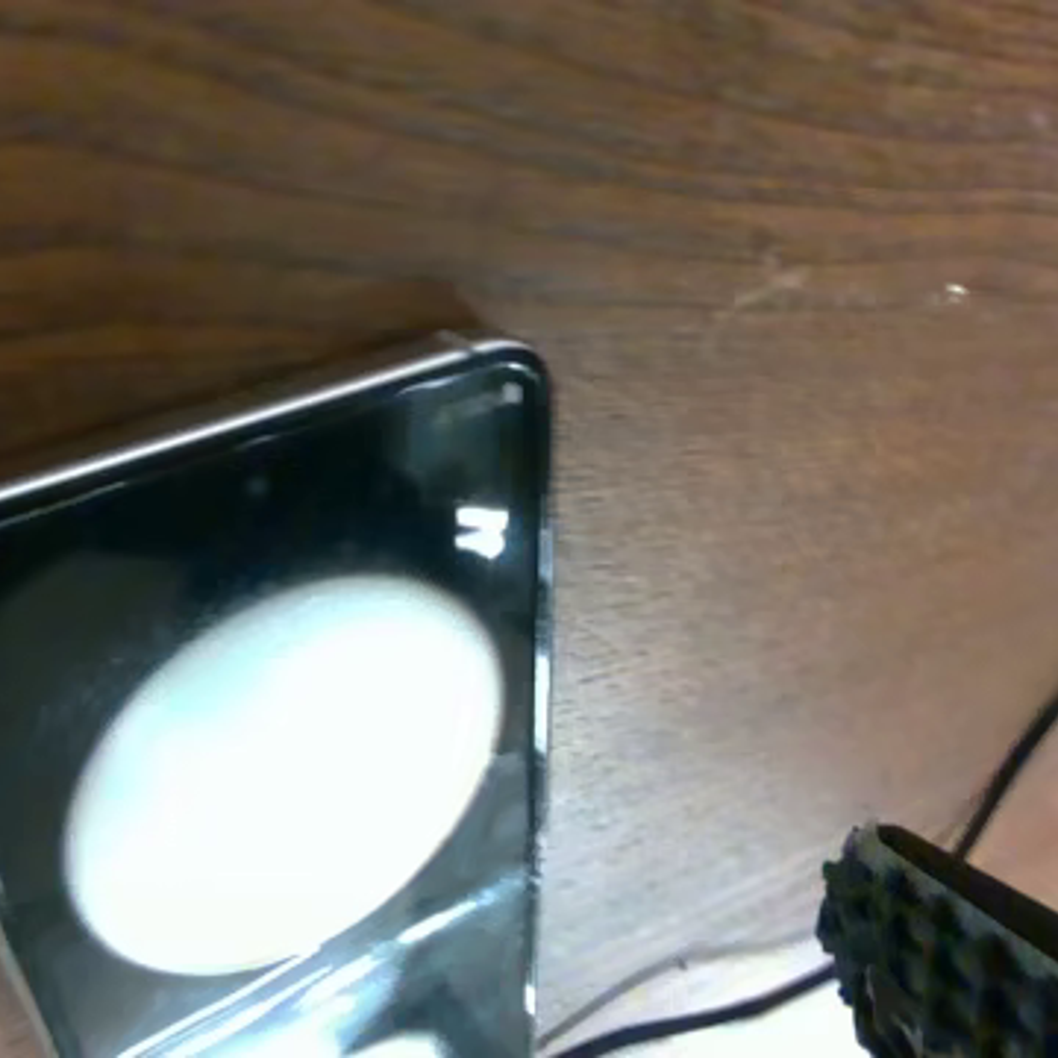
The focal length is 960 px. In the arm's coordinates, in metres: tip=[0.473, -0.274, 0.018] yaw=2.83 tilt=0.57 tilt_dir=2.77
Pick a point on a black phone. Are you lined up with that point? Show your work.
Black phone: pixel (30, 592)
Spot straight below the gripper: (306, 756)
Gap right in the picture ≈ -0.026 m
Gap up in the picture ≈ 0.032 m
Picture right, in the arm's axes = (cos(yaw), sin(yaw)) = (cos(2.83), sin(2.83)) = (-0.952, 0.307)
Picture up, in the arm's axes = (-sin(yaw), cos(yaw)) = (-0.307, -0.952)
Move = gap right · picture right + gap up · picture up = -0.026 · (-0.952, 0.307) + 0.032 · (-0.307, -0.952) = (0.015, -0.038) m
Target = tip + move = (0.473, -0.274) + (0.015, -0.038) = (0.488, -0.312) m
Length of the move = √(0.015² + (-0.038)²) = 0.041 m
Lined up (within 0.02 m)? 0.041 ≥ 0.02, so no
